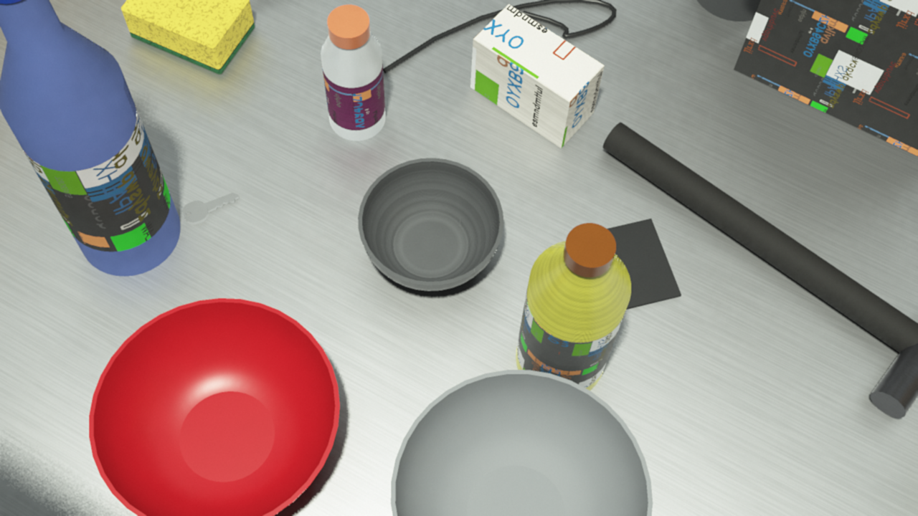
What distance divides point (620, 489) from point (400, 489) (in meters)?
0.15

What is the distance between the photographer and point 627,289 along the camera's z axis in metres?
0.72

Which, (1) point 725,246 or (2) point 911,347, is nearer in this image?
(2) point 911,347

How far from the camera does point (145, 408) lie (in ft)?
2.61

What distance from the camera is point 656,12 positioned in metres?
0.98

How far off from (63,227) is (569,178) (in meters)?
0.39

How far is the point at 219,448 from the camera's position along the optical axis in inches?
31.36

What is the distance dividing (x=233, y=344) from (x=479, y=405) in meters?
0.18

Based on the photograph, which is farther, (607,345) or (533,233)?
(533,233)

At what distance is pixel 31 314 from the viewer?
0.84 m

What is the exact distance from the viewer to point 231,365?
81.8cm

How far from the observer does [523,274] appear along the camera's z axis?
86.8 cm

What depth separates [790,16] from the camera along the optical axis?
87.7cm

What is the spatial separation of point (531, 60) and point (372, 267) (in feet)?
0.65

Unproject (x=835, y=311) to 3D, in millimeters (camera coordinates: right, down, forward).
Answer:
(281, 40, 861)

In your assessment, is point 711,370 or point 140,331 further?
point 711,370

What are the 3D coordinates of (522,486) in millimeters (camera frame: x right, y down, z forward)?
(43, 156, 790)
